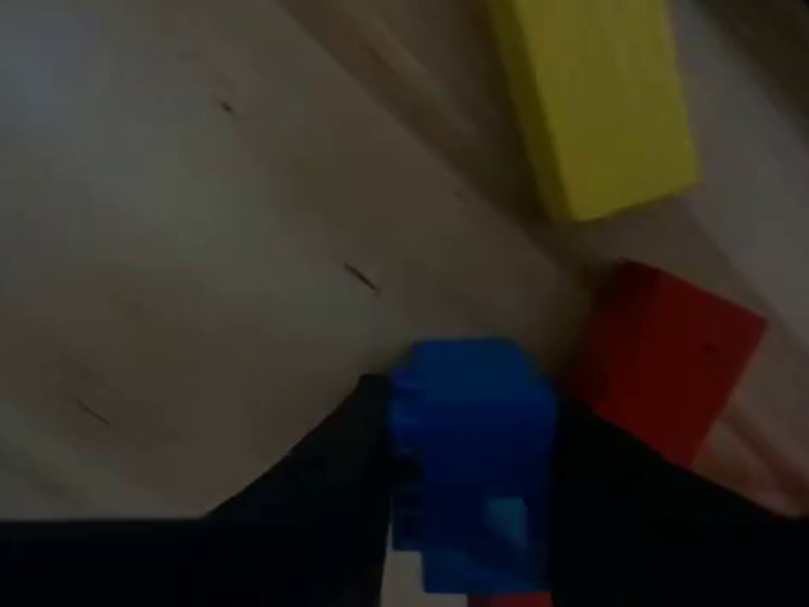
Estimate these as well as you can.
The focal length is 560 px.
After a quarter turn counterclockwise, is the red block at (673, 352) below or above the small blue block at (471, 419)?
above
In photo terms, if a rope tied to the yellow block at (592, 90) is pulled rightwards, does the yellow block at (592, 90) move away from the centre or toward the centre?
away from the centre
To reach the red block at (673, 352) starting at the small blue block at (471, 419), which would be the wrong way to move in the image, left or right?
left
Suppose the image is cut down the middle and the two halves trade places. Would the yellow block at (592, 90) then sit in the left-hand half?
yes
